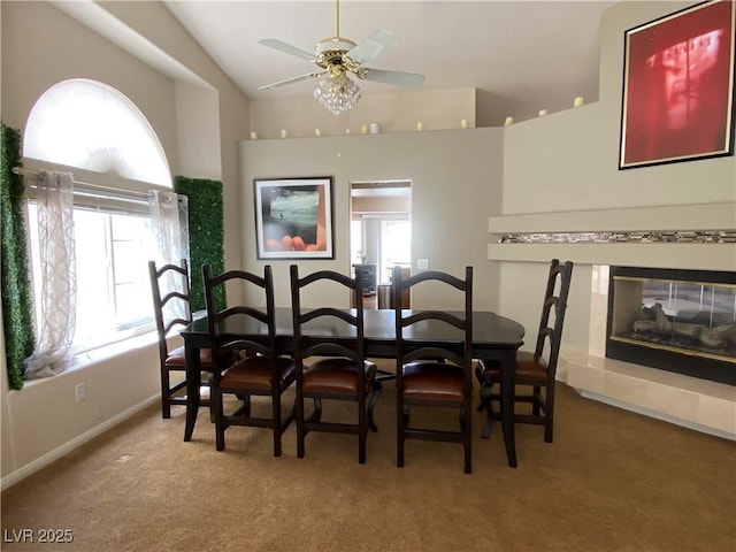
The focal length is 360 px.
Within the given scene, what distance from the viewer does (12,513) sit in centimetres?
185

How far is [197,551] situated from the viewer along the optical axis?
1.61m

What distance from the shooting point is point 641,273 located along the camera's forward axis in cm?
303

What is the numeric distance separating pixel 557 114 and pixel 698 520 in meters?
3.23

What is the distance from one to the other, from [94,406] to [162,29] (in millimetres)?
3176

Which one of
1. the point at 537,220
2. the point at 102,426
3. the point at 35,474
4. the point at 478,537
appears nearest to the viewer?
the point at 478,537

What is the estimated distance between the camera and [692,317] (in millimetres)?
2920

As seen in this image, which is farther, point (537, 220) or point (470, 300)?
point (537, 220)

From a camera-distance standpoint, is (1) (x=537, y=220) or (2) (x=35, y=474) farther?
(1) (x=537, y=220)

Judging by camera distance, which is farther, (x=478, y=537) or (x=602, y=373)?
(x=602, y=373)

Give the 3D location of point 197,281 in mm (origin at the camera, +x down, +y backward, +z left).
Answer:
(57, -3986, 1868)

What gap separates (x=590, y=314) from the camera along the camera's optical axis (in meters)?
3.38

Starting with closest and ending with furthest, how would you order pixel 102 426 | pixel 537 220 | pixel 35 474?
pixel 35 474
pixel 102 426
pixel 537 220

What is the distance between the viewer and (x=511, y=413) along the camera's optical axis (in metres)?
2.23

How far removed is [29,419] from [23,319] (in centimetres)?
60

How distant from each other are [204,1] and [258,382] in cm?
330

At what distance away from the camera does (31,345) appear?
2277 millimetres

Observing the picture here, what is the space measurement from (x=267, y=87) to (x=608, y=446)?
11.1ft

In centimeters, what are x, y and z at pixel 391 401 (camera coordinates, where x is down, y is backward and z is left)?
(108, -312, -20)

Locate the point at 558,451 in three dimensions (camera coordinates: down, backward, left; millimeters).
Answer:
(1140, -2369, -1237)

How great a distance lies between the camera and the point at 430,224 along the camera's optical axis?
13.7ft

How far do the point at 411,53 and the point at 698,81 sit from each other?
7.94 feet

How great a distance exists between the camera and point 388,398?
320 centimetres
